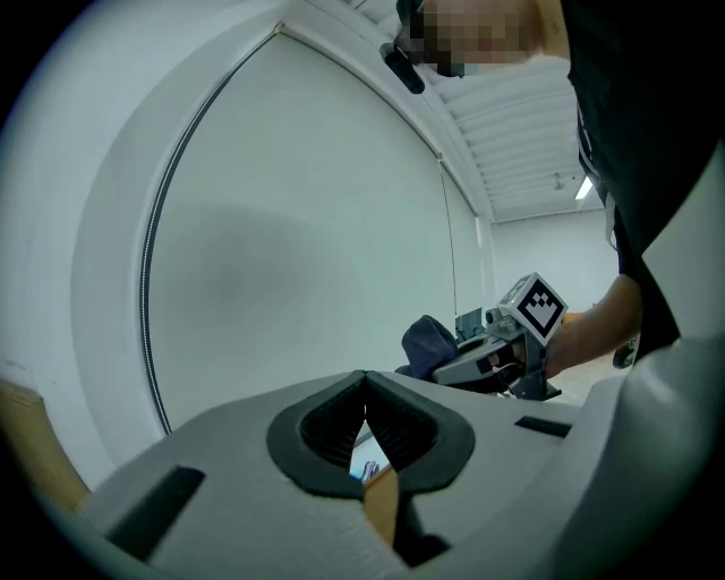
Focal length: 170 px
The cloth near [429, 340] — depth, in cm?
approximately 22.9 centimeters
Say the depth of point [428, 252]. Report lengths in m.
approximately 1.079 meters
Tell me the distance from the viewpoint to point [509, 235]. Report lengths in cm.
approximately 320.2 centimeters
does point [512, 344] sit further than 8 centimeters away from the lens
yes
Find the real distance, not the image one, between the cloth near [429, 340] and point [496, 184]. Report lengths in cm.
approximately 397.8 centimeters
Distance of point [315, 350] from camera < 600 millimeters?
yes
